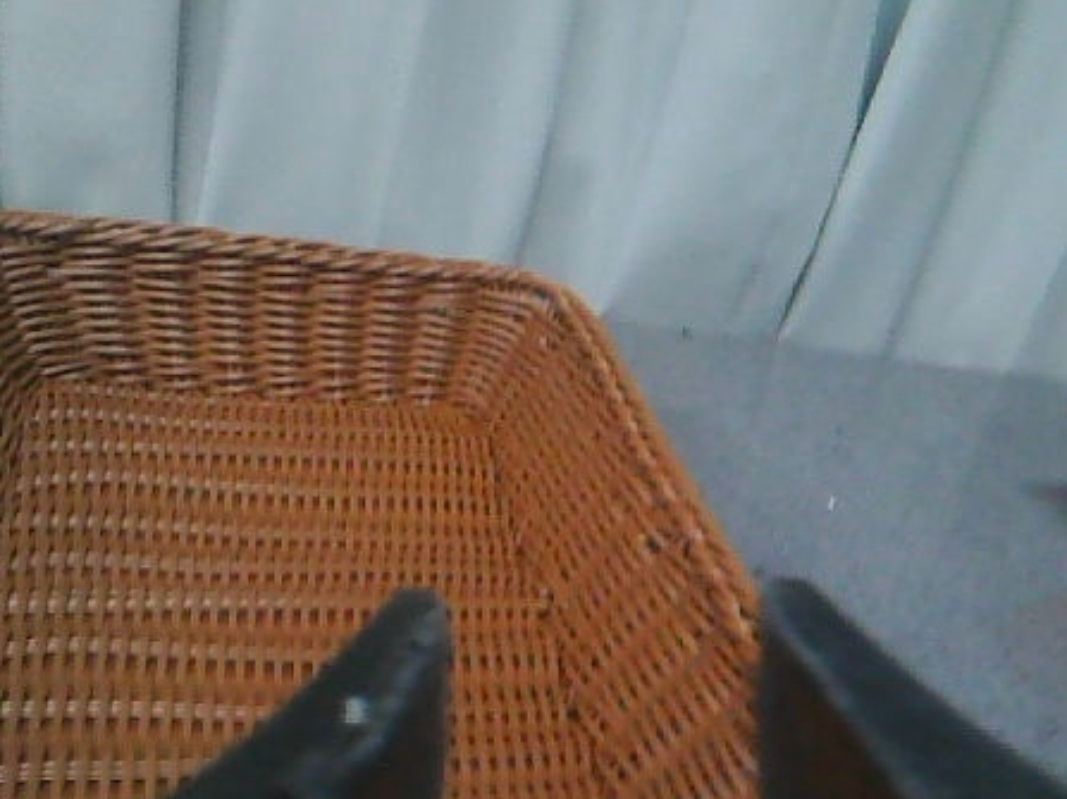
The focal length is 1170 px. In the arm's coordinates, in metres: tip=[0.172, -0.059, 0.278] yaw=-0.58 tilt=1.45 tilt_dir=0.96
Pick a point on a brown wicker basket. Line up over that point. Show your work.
Brown wicker basket: pixel (146, 459)
Where the gripper would land: below the picture
Gap right in the picture ~ -0.112 m
Gap up in the picture ~ 0.266 m
Picture right, in the arm's axes = (cos(yaw), sin(yaw)) = (cos(-0.58), sin(-0.58)) = (0.836, -0.548)
Picture up, in the arm's axes = (-sin(yaw), cos(yaw)) = (0.548, 0.836)
Move = gap right * picture right + gap up * picture up = -0.112 * (0.836, -0.548) + 0.266 * (0.548, 0.836) = (0.052, 0.284) m
New position = tip + move = (0.172, -0.059) + (0.052, 0.284) = (0.224, 0.225) m
Length of the move = sqrt(0.052**2 + 0.284**2) = 0.289 m
Already lined up (within 0.02 m)? 0.289 >= 0.02, so no
